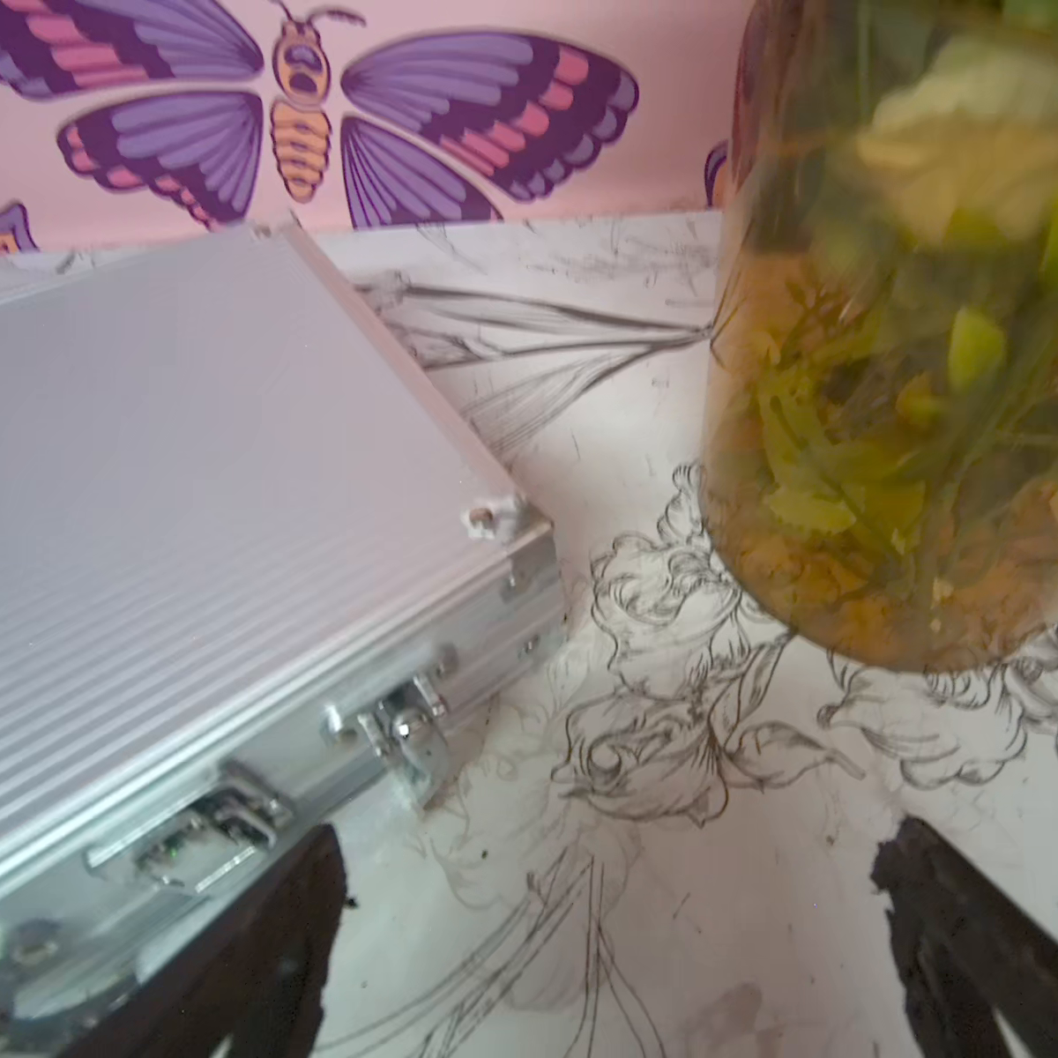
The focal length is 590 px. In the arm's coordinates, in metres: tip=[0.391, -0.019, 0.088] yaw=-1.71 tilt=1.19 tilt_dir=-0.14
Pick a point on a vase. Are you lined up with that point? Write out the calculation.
Vase: pixel (973, 413)
Spot straight below the gripper: (617, 946)
Offset right in the image: about 0.075 m
Offset up in the image: about 0.075 m
Image right, in the arm's axes = (cos(yaw), sin(yaw)) = (cos(-1.71), sin(-1.71)) = (-0.139, -0.990)
Image up, in the arm's axes = (-sin(yaw), cos(yaw)) = (0.990, -0.139)
Move = offset right * image right + offset up * image up = 0.075 * (-0.139, -0.990) + 0.075 * (0.990, -0.139) = (0.064, -0.085) m
Target = tip + move = (0.391, -0.019) + (0.064, -0.085) = (0.455, -0.104) m
Length of the move = sqrt(0.064^2 + (-0.085)^2) = 0.106 m
Lined up (within 0.02 m)? 0.106 >= 0.02, so no
